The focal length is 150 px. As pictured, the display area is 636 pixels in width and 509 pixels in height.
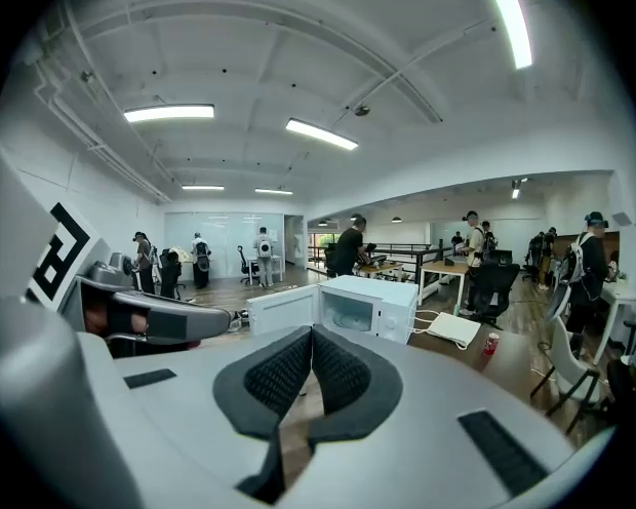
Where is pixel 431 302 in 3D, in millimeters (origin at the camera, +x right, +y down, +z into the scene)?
(2186, 934, 2559)

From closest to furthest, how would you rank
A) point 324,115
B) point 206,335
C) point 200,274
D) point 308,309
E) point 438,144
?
point 206,335 < point 308,309 < point 438,144 < point 324,115 < point 200,274

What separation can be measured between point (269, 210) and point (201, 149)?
9.786ft

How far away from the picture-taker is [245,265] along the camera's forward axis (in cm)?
449.3

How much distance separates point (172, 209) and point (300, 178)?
4.61 metres

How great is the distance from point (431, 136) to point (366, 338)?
3523 mm

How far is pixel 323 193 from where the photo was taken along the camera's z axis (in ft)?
16.63

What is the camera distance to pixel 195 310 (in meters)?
0.11

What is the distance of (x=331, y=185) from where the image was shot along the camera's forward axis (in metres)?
4.64

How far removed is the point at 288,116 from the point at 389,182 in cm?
243.1

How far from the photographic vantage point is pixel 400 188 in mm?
2780

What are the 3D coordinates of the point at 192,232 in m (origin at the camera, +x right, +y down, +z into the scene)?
(-4.181, -0.707, 4.265)

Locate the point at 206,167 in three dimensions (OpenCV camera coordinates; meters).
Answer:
(-3.309, -2.564, 3.610)

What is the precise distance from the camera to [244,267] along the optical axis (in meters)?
4.45

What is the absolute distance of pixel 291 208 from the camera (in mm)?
5757

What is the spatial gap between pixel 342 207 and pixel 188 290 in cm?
486.5

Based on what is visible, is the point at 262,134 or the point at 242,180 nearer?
the point at 262,134

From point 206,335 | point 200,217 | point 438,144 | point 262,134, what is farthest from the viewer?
point 200,217

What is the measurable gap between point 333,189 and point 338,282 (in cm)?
439.7

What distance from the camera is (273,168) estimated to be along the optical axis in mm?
4418

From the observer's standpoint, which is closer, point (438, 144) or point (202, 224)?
point (438, 144)

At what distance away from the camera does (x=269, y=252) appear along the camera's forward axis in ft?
12.40
